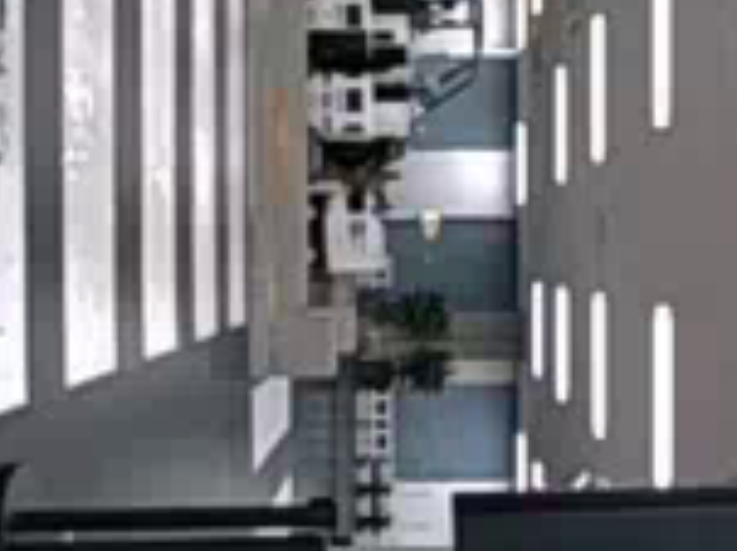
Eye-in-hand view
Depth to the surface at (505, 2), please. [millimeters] approx. 9731 millimeters
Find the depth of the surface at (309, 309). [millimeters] approx. 6894 millimeters
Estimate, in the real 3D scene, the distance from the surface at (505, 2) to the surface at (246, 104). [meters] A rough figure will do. approx. 4.12 meters
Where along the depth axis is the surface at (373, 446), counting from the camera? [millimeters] approx. 9953 millimeters
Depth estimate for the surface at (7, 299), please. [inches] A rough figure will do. approx. 110 inches
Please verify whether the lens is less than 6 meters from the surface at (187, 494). yes
